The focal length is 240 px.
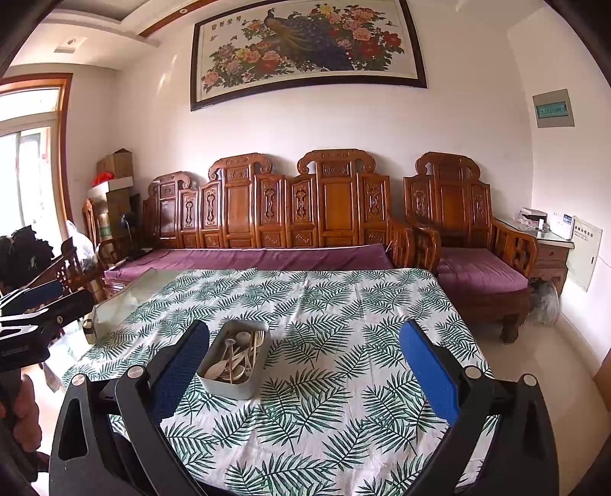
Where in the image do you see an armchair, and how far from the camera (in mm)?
(470, 244), 1353 mm

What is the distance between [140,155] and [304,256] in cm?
188.9

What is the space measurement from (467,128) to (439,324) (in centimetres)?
153.3

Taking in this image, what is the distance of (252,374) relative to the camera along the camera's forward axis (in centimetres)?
41.2

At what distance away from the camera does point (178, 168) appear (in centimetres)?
170.5

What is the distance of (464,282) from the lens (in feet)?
3.020

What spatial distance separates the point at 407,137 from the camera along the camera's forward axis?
1.348 metres

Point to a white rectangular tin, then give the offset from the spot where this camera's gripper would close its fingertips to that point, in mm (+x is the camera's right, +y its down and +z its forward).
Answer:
(214, 384), offset (-176, 210, 259)

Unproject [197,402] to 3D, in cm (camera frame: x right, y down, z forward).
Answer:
(-22.1, 30.0, 38.4)

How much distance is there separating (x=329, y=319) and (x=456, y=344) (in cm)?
36.4

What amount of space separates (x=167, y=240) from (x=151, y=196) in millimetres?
464

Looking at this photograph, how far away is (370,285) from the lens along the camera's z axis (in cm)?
80.6

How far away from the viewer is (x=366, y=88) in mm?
1275

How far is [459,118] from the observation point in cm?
119.9

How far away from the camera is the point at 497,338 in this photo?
3.007 feet

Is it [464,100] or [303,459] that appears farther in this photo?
[464,100]

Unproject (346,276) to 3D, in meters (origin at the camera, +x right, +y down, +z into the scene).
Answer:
(0.164, 0.073, 0.886)

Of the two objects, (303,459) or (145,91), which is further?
(145,91)

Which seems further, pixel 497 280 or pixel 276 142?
pixel 276 142
